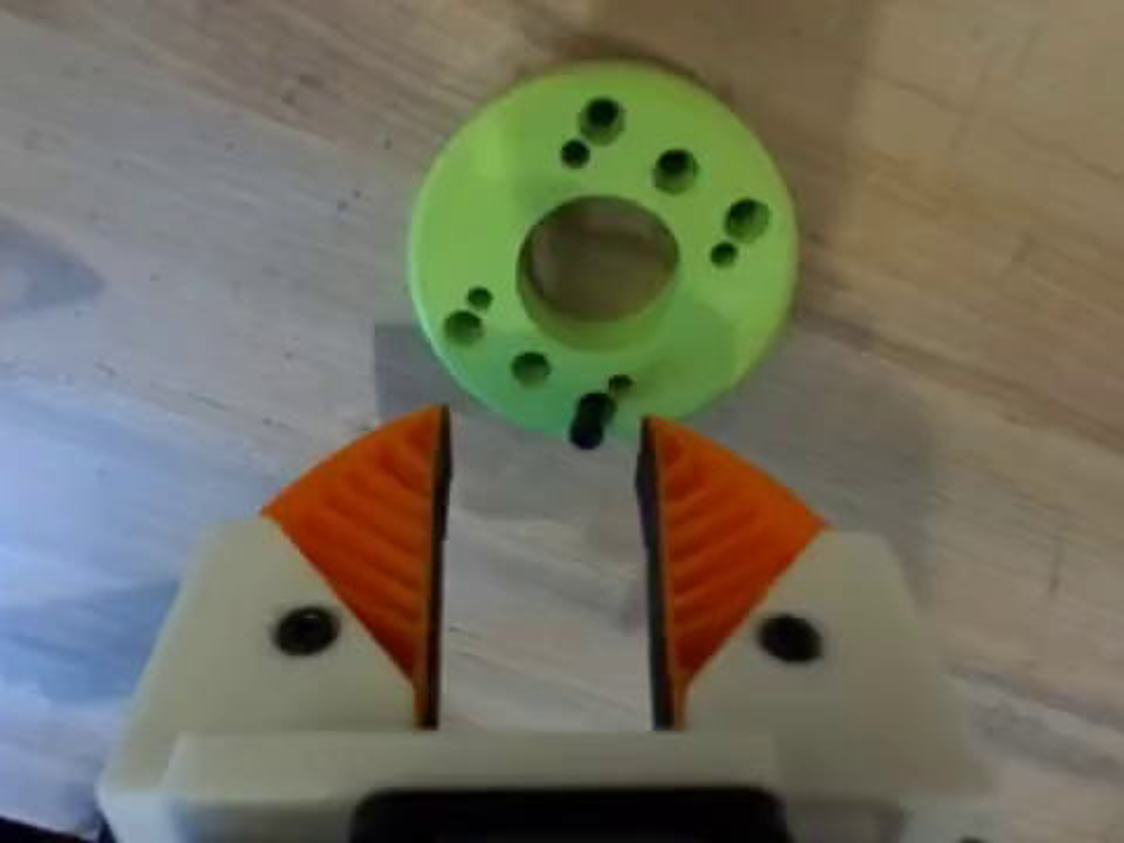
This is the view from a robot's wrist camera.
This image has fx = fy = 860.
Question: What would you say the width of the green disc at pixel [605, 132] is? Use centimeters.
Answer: about 8.7 centimeters

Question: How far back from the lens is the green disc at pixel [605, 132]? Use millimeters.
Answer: about 183 millimeters

